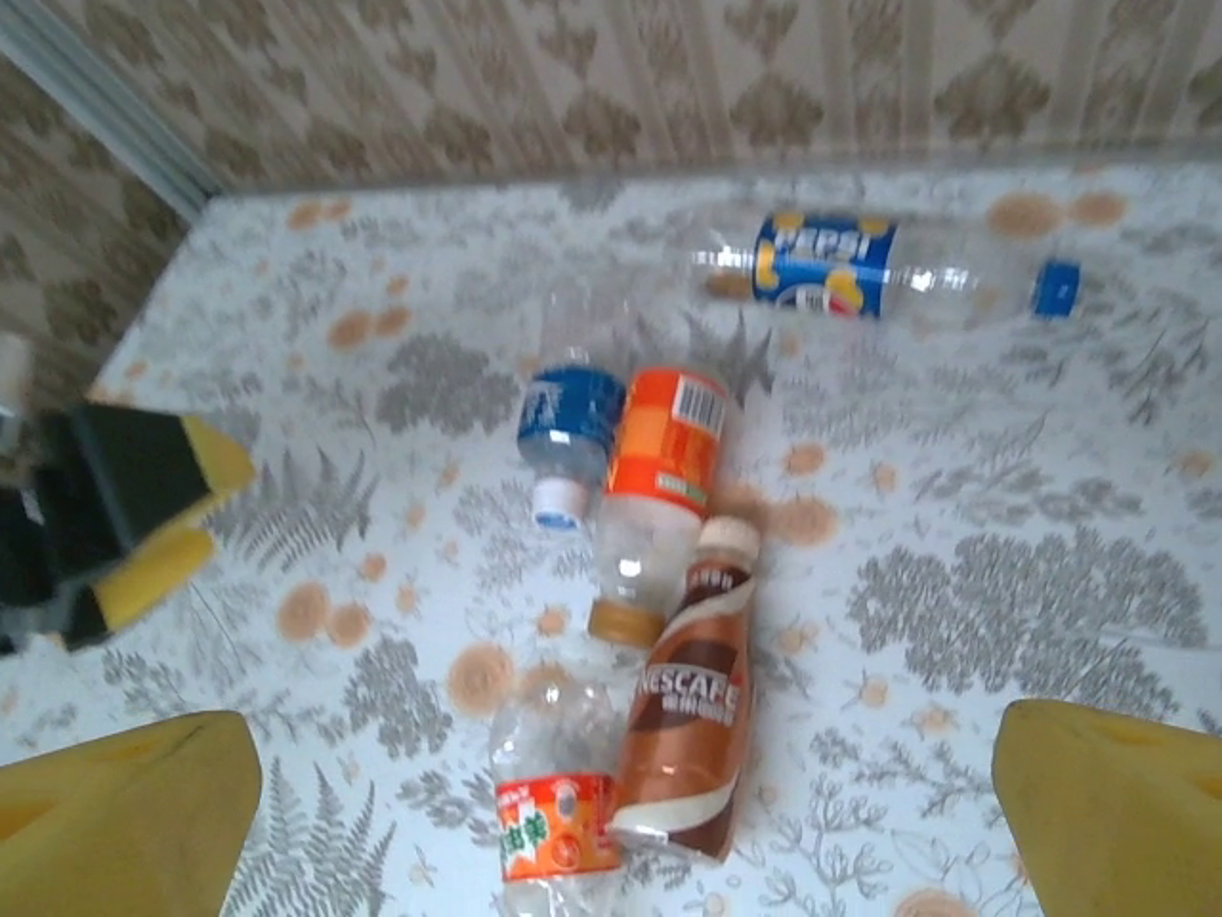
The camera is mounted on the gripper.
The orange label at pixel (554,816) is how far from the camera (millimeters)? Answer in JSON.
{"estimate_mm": 331}
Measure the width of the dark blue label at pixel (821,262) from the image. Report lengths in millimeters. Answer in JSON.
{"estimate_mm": 75}
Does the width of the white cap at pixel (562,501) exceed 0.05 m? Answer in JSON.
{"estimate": false}
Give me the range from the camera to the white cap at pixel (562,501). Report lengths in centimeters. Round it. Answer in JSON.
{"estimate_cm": 42}
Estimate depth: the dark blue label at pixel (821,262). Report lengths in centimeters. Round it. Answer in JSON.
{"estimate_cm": 43}
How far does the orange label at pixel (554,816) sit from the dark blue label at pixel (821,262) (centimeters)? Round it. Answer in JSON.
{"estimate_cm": 32}
